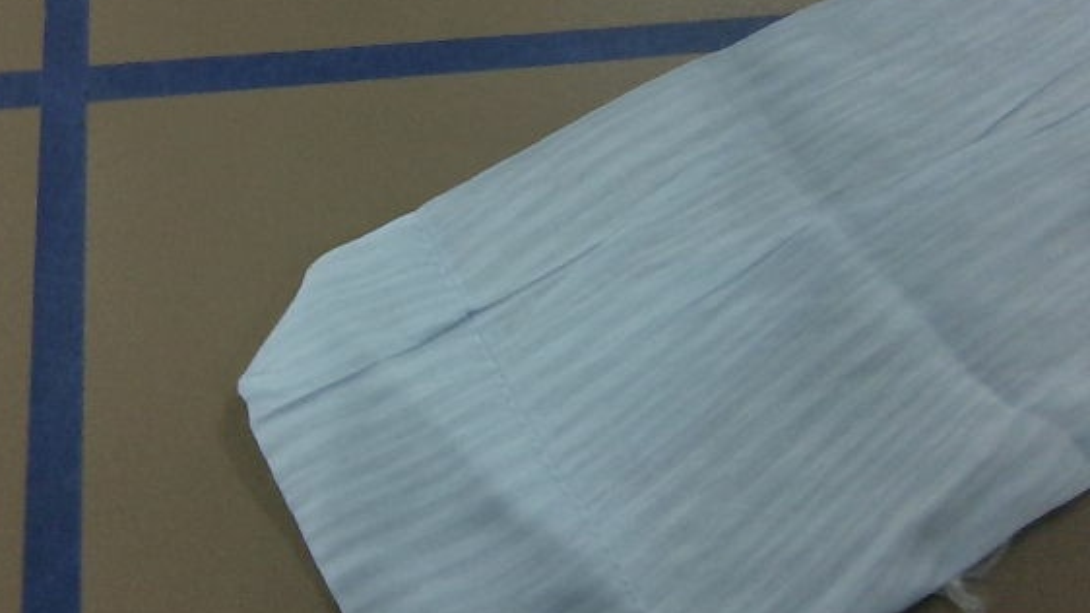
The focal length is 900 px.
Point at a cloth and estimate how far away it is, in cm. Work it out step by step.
Pixel: (687, 392)
Opposite edges: (634, 92), (894, 611)
Apparent span = √((894 - 634)² + (611 - 92)²) = 580 px
Physical span ≈ 12.1 cm
Depth = focal length × physical span / apparent span = 900 × 12.1 / 580 = 18.8 cm
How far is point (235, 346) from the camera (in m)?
0.186
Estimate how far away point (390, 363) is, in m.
0.182
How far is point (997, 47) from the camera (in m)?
0.234
